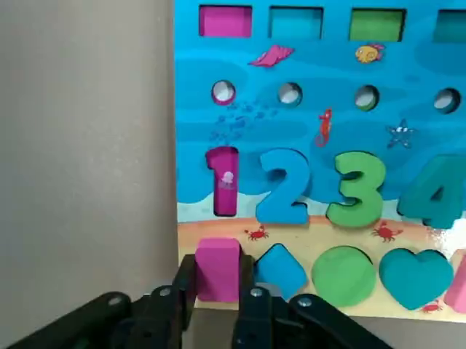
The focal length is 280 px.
The green circle at 344,272 less wide than 2 cm? (yes/no)
No
What's the distance to the printed pink fish at 277,54 from the camera position? Answer in cm.
Roughly 13.1 cm
Say how far the pink block at 217,254 is from the green circle at 344,272. Answer in cm.
Roughly 7.1 cm
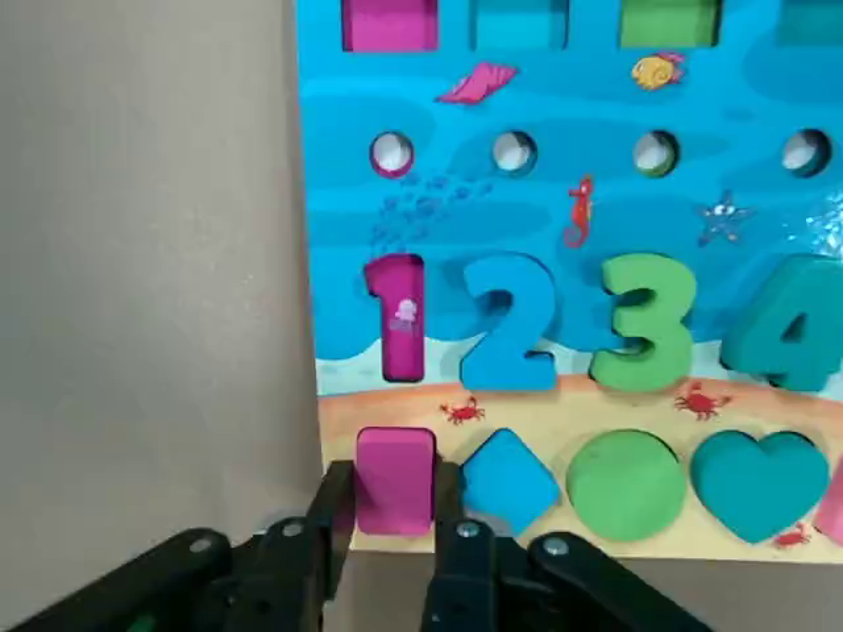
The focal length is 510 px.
What's the distance to the printed pink fish at 490,78 from the camera position? Answer in cm.
Roughly 12.9 cm
Say how far the printed pink fish at 490,78 is from the pink block at 397,457. Answer in cm.
Roughly 10.6 cm
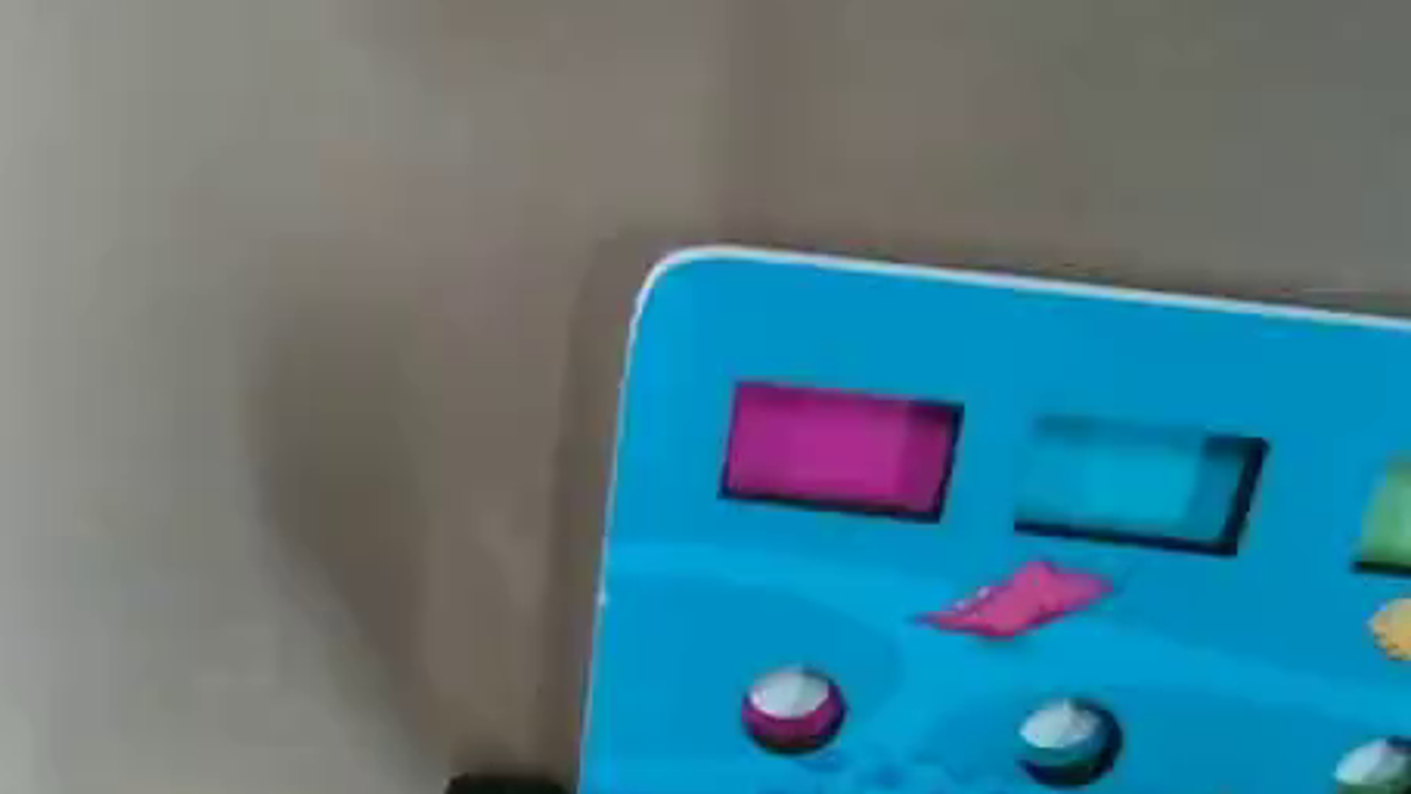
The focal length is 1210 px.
What's the distance to the pink block at 848,451 from the camera position? Answer in cm.
Roughly 13.2 cm
Say how far the pink block at 848,451 is from the printed pink fish at 1040,590. Answer in cm.
Roughly 2.7 cm
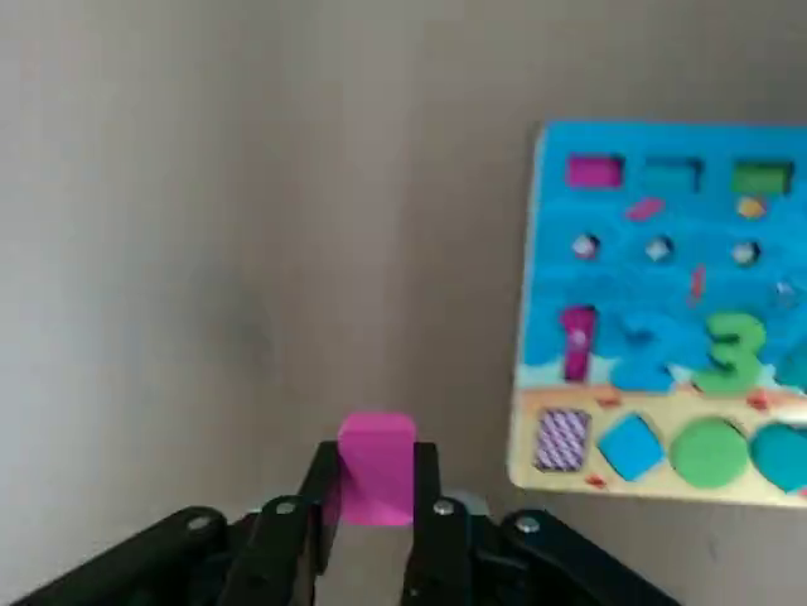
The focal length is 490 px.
What's the distance to the green circle from the camera position? Answer in cm.
Roughly 22.9 cm
Say how far the green circle at 710,451 is from the pink block at 376,441. Answer in cm.
Roughly 17.9 cm
